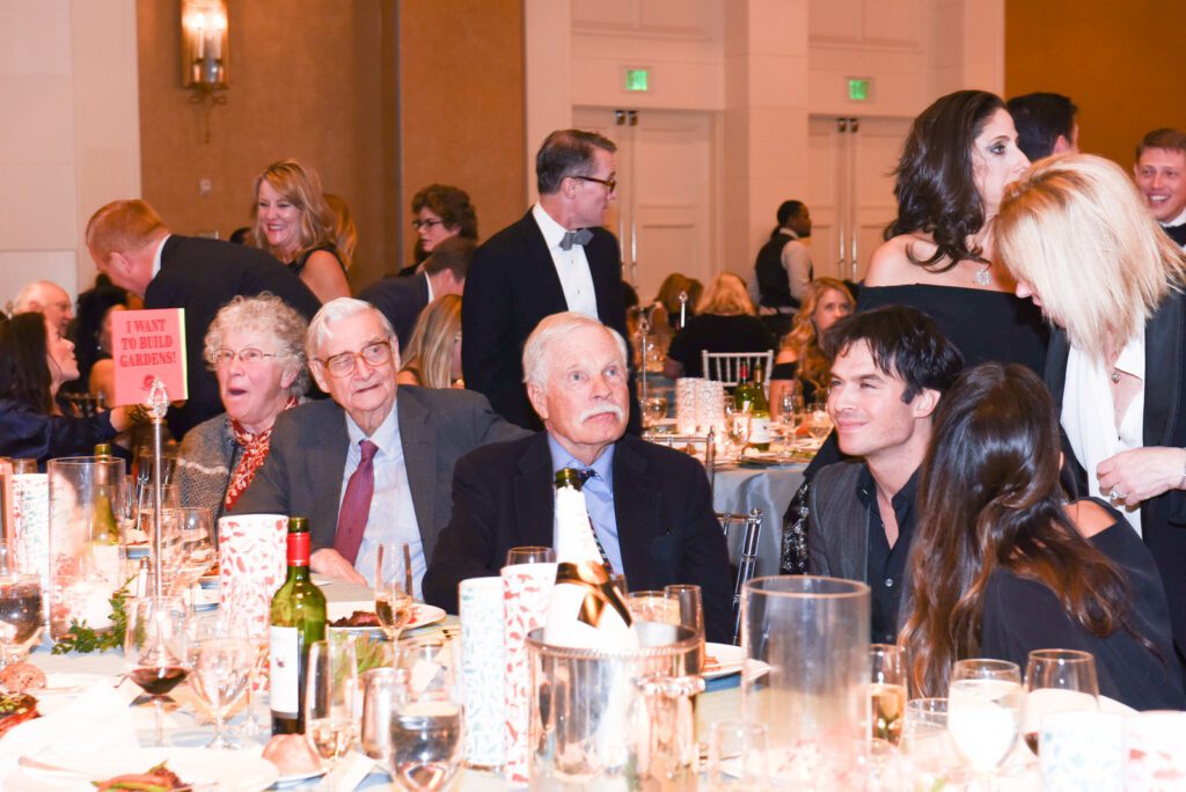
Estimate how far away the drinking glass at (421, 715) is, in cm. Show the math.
Opposite edges: (426, 642), (426, 791)
Real size ≈ 16.0 cm
Apparent size = 791 − 642 = 149 px
Focal length ≈ 1450 px
Distance = focal length × real size / apparent size = 1450 × 16.0 / 149 = 155.7 cm
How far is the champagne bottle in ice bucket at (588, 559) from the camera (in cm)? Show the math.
Opposite edges: (583, 473), (570, 645)
Real size ≈ 19.1 cm
Apparent size = √((583 − 570)² + (645 − 473)²) = 172 px
Distance = focal length × real size / apparent size = 1450 × 19.1 / 172 = 161.0 cm
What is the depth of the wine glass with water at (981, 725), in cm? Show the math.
Opposite edges: (985, 659), (985, 791)
Real size ≈ 14.8 cm
Apparent size = 791 − 659 = 132 px
Distance = focal length × real size / apparent size = 1450 × 14.8 / 132 = 162.6 cm
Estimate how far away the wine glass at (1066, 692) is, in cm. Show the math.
Opposite edges: (1037, 650), (1037, 754)
Real size ≈ 11.4 cm
Apparent size = 754 − 650 = 104 px
Distance = focal length × real size / apparent size = 1450 × 11.4 / 104 = 158.9 cm
